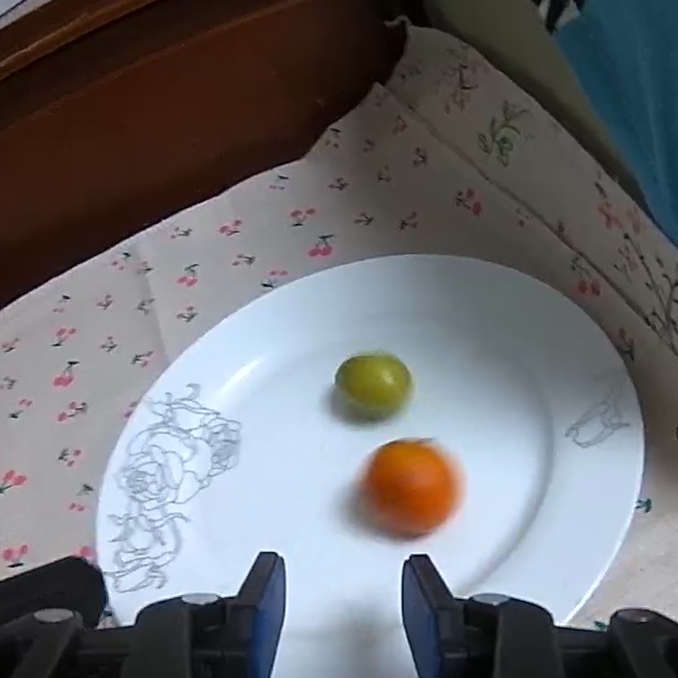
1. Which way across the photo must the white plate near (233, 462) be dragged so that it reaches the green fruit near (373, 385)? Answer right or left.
right
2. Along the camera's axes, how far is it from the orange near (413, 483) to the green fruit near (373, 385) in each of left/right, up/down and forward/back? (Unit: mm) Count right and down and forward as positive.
(-10, -31, +42)
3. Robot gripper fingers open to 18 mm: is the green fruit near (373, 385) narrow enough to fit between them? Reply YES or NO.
NO
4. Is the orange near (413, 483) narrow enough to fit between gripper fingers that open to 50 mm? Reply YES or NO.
YES
